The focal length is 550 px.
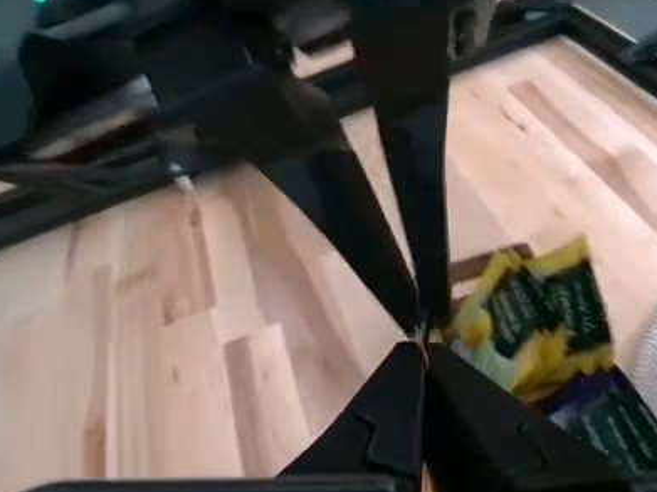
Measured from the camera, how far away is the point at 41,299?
48.8 centimetres

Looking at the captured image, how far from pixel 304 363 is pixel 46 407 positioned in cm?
19.4

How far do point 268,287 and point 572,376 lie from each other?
24.2cm

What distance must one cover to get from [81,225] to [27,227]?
0.051 m

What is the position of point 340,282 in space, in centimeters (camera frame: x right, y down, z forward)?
(1.0, 2.8, 40.5)

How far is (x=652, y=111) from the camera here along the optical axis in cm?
43.8

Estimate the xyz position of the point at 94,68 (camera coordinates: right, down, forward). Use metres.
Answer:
(-0.058, -0.044, 0.143)

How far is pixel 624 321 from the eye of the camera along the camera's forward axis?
0.317 m

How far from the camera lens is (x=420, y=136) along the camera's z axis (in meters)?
0.122

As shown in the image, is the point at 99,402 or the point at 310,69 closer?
the point at 99,402

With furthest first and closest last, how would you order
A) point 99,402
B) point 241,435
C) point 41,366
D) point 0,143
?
point 41,366, point 99,402, point 241,435, point 0,143

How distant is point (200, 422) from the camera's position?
1.165 ft

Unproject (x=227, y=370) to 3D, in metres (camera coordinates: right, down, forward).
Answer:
(-0.069, 0.086, 0.379)

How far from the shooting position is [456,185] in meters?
0.443

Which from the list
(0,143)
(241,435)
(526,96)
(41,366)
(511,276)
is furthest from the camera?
(526,96)

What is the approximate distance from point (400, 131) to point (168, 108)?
5.0 centimetres

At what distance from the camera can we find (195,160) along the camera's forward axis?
21.40 inches

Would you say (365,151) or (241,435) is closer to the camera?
(241,435)

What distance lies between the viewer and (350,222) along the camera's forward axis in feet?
0.435

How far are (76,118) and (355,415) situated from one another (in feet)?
0.370

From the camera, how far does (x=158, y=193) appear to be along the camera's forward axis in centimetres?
55.2

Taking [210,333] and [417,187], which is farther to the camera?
[210,333]

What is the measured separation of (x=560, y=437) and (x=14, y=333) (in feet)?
1.629
